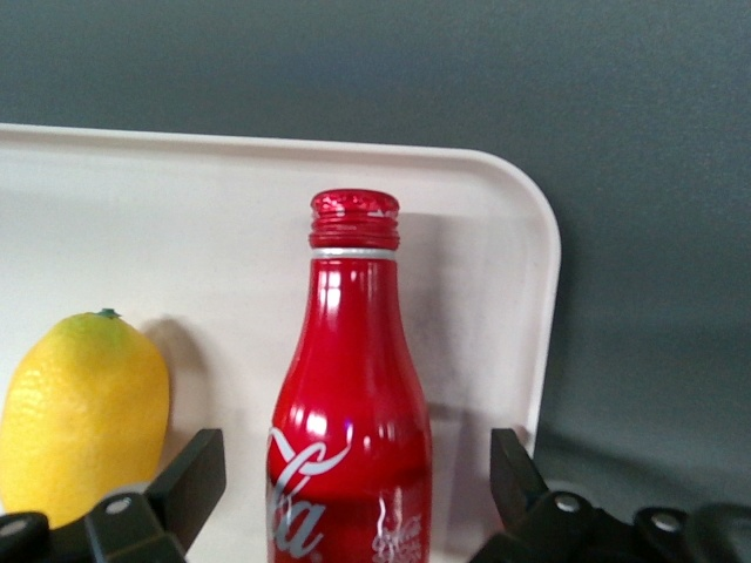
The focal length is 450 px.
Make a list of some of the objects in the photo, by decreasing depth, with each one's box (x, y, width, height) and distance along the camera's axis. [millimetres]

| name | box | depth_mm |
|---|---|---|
| white tray | [0, 124, 560, 439] | 193 |
| yellow lemon | [0, 310, 169, 218] | 146 |
| red Coca-Cola bottle | [266, 189, 166, 374] | 125 |

